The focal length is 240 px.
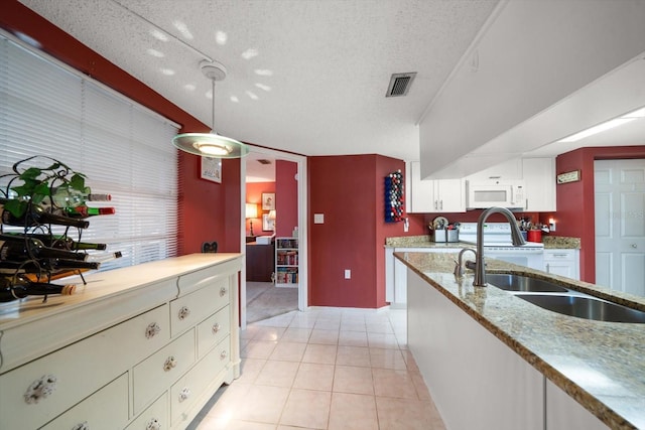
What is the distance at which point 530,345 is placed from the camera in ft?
2.20

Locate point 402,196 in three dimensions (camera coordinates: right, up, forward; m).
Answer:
(1.23, 0.28, 3.73)

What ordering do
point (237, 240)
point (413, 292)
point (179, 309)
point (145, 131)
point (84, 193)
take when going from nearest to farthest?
point (84, 193), point (179, 309), point (145, 131), point (413, 292), point (237, 240)

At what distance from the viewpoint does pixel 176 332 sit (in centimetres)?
133

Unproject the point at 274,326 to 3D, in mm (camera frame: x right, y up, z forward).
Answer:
(-581, -1358, 2959)

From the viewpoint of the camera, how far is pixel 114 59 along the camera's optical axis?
1.44 m

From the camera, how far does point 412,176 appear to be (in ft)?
12.5

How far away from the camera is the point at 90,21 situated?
3.85 ft

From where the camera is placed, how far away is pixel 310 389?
182cm

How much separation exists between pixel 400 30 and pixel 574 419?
1587 mm

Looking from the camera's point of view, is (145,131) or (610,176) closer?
(145,131)

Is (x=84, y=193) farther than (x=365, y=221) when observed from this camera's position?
No

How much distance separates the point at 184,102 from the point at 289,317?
269 centimetres

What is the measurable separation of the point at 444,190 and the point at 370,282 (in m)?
1.80

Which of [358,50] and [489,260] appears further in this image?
[489,260]

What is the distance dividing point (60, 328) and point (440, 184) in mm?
4049

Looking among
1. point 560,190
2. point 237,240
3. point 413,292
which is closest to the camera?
point 413,292

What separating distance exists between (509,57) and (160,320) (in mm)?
2049

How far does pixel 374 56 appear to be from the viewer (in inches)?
55.9

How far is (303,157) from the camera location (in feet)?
11.5

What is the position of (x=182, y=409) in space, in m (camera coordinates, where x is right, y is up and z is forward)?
(-0.78, -1.08, 1.35)

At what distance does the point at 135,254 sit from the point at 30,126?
0.86m

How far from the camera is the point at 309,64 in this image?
1.49 metres
